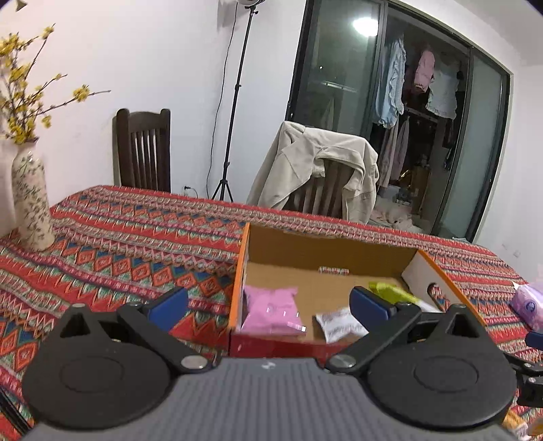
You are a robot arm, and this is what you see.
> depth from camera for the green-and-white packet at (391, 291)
approx. 32 centimetres
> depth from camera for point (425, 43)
approx. 178 centimetres
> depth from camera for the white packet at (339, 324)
approx. 29 centimetres
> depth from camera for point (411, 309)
approx. 9 centimetres
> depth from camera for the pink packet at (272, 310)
approx. 29 centimetres
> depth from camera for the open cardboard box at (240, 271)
approx. 27 centimetres
